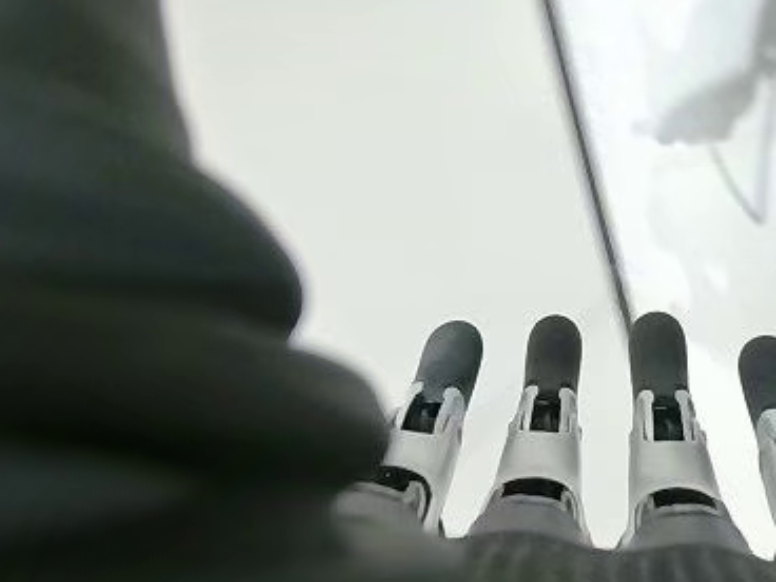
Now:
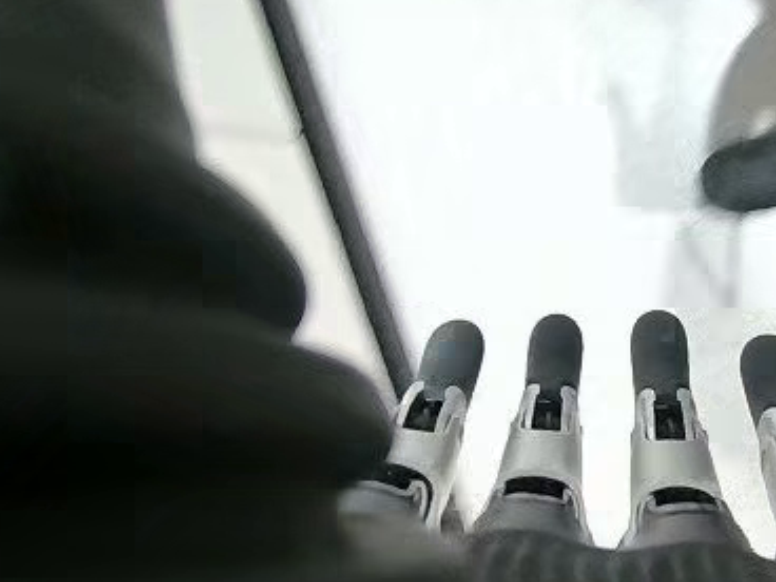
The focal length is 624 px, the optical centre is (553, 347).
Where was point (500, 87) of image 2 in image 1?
out of view
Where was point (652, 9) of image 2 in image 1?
out of view
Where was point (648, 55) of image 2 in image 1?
out of view
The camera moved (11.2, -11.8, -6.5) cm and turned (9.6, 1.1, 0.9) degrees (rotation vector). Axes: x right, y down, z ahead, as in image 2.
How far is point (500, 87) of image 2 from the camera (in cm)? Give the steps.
In image 1: out of view, so can't triangulate
Estimated depth ≈ 57.1 cm
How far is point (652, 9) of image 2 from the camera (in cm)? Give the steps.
In image 1: out of view, so can't triangulate
Estimated depth ≈ 52.3 cm
